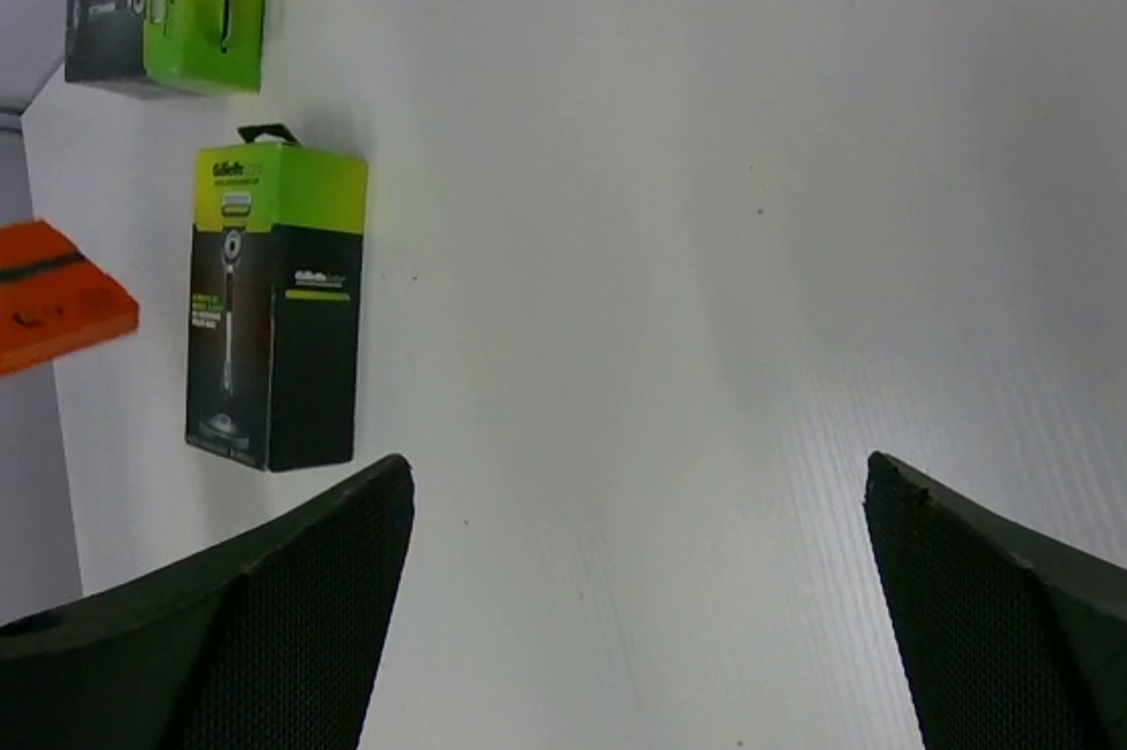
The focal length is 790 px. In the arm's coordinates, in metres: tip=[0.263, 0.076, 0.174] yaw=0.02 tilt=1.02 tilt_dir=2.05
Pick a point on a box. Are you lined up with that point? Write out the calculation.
Box: at (276, 263)
Going straight down, the gripper lands at: (908, 419)
Gap right in the image ≈ -0.323 m
Gap up in the image ≈ 0.077 m
Image right, in the arm's axes = (cos(yaw), sin(yaw)) = (cos(0.02), sin(0.02)) = (1.000, 0.020)
Image up, in the arm's axes = (-sin(yaw), cos(yaw)) = (-0.020, 1.000)
Move = gap right × image right + gap up × image up = -0.323 × (1.000, 0.020) + 0.077 × (-0.020, 1.000) = (-0.325, 0.071) m
Goal = tip + move = (0.263, 0.076) + (-0.325, 0.071) = (-0.062, 0.147) m
Length of the move = √((-0.325)² + 0.071²) = 0.333 m
Lined up (within 0.02 m)? 0.333 ≥ 0.02, so no
